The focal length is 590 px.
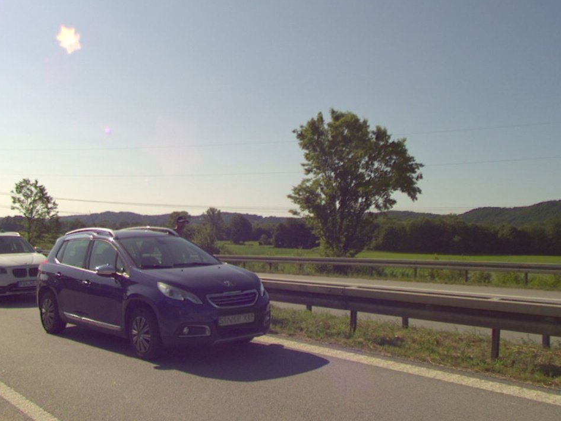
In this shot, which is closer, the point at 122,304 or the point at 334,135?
the point at 122,304

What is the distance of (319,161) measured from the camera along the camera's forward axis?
103 feet

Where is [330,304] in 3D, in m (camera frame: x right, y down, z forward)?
(0.66, 1.24, 8.22)

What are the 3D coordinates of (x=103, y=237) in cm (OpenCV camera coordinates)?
(-241, 36, 785)

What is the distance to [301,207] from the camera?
3200 cm

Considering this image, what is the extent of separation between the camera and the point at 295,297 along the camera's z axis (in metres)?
8.70

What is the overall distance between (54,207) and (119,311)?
66.8 meters

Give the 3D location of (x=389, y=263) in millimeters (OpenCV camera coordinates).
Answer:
(4134, 1987, 23849)

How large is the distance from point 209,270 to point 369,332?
9.31ft

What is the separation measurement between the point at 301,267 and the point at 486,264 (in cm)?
1227

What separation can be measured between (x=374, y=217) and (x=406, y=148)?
3755 mm

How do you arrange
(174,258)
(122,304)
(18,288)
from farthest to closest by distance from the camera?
(18,288)
(174,258)
(122,304)

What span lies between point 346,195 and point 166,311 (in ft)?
84.3

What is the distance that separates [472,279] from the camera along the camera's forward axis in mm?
24902

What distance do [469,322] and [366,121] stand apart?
85.4 feet

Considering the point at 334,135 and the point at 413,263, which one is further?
the point at 334,135

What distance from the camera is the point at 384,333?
8.59m

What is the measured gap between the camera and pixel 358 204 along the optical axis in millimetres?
31539

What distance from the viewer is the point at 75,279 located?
778 centimetres

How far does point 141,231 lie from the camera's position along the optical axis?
327 inches

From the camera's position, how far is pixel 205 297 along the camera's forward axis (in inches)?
257

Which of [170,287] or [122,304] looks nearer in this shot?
[170,287]

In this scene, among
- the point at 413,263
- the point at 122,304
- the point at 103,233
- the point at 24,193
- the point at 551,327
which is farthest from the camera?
the point at 24,193
